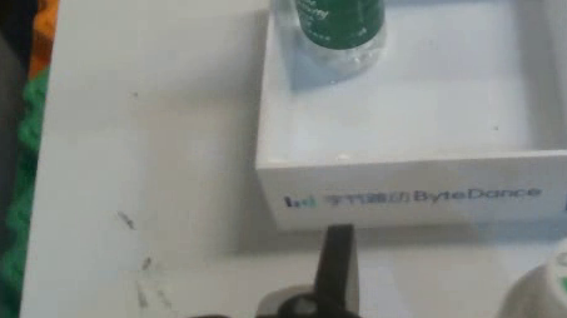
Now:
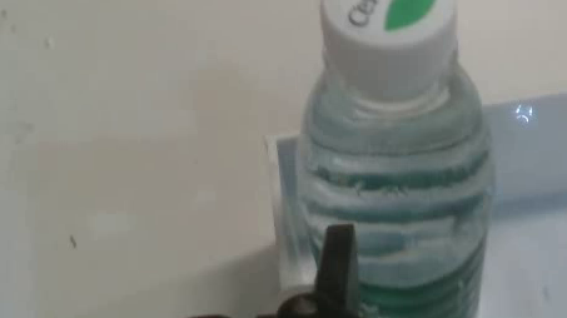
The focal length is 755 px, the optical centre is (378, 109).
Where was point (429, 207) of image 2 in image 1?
out of view
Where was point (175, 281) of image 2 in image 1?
[226, 16]
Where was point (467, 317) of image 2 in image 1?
[370, 30]
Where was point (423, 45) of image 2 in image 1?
out of view
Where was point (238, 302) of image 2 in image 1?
[258, 30]
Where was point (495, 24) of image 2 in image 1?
out of view
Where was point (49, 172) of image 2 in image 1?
out of view
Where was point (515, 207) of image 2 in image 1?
out of view
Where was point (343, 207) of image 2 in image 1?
out of view
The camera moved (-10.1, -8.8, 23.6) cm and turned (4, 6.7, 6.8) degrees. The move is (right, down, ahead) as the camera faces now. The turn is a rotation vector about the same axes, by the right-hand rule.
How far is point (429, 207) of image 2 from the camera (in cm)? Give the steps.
Match in image 1: out of view, so can't triangulate
Depth by eye ≈ 20.9 cm
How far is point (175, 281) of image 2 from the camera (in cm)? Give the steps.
Match in image 1: (226, 16)
Lens distortion: small
Without the rotation = (226, 16) rotated by (-4, -6.7, -6.8) degrees = (126, 91)
Parallax in y = 91 - 281 = -190 px
Pixels from centre = 91 - 109 = -18 px
Depth = (focal length · move down - pixels from centre · move ahead) / parallax = (755 · (-8.8) - (-18) · 23.6) / (-190) = (-6644 - (-424.8)) / (-190) = -6219.2 / (-190) = 32.7 cm
